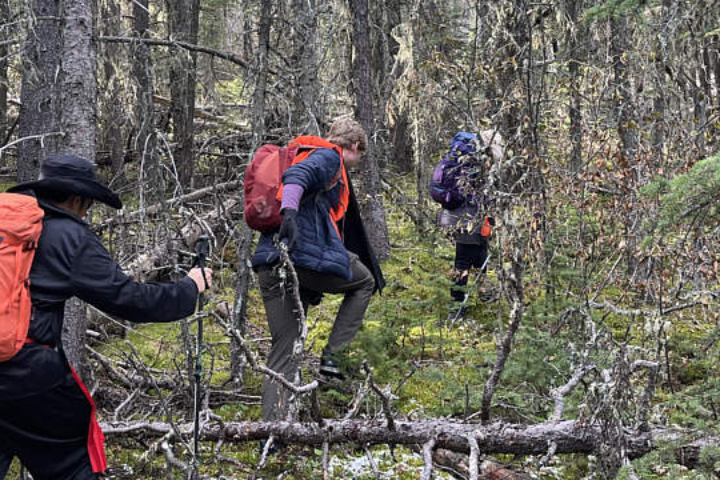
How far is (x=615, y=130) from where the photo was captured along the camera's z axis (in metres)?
6.70

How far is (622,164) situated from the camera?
6456mm

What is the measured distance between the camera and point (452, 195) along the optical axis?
865 centimetres

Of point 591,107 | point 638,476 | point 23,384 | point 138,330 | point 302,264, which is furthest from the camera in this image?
point 138,330

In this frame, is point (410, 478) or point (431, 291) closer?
point (410, 478)

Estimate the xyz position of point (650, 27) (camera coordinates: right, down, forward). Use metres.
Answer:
(2.65, -1.95, 6.72)

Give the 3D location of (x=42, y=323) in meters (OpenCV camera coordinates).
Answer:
(-1.57, 0.41, 3.43)

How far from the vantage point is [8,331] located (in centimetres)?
317

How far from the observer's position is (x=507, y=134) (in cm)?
610

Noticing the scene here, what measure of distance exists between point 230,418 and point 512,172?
3.19 metres

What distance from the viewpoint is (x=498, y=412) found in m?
5.62

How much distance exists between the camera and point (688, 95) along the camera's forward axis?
7.18 meters

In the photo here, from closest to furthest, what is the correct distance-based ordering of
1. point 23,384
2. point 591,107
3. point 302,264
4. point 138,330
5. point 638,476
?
point 23,384 → point 638,476 → point 302,264 → point 591,107 → point 138,330

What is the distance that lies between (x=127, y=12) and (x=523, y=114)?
10.5m

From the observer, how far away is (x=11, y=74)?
14.1 m

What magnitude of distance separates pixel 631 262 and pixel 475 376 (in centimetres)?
164

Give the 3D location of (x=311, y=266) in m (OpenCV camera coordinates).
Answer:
(-0.36, 0.19, 5.19)

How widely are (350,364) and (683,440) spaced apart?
2.63 meters

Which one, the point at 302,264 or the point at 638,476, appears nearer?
the point at 638,476

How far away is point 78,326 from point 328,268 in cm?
183

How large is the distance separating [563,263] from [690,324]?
131cm

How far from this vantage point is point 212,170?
11147mm
